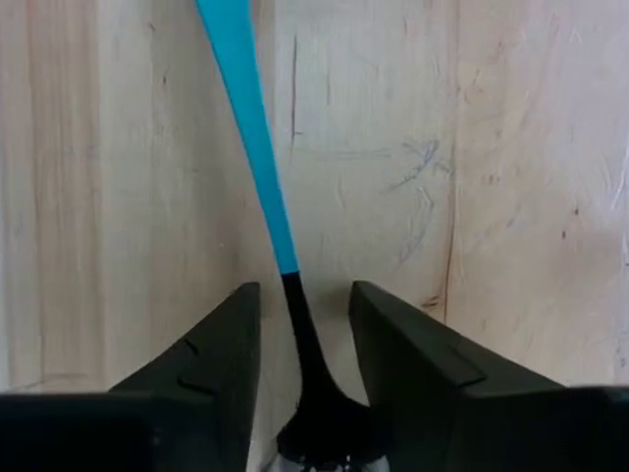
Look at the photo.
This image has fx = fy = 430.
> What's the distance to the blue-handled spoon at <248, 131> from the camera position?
99 mm
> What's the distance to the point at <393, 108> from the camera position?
110 mm
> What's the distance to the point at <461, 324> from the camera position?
116 mm
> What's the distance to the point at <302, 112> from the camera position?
107 mm
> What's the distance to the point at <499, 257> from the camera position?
116 mm
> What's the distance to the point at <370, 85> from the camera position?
109 mm
